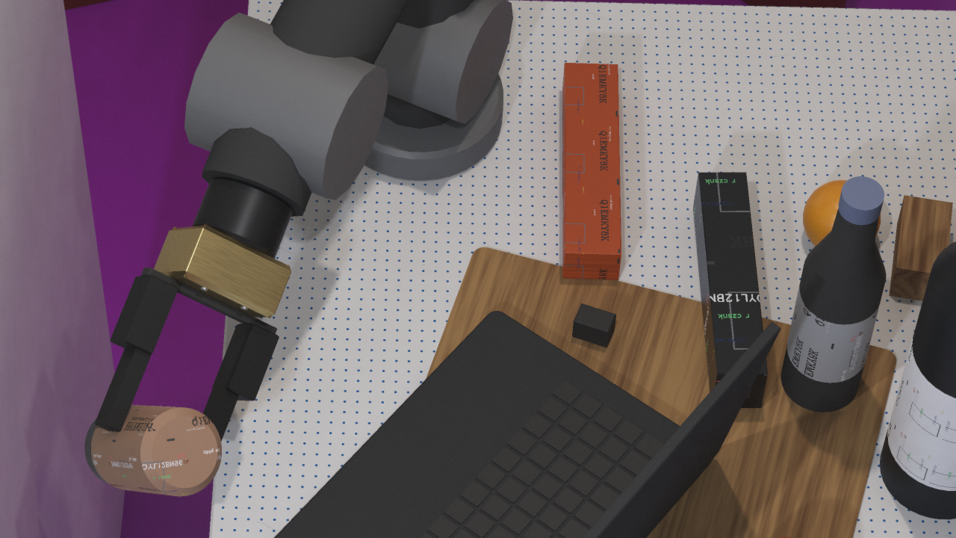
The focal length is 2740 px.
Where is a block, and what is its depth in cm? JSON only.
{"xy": [594, 325], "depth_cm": 208.9}
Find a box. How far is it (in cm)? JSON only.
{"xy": [591, 172], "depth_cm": 216.2}
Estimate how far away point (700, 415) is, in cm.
183.4
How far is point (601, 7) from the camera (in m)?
2.315
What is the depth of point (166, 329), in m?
3.038
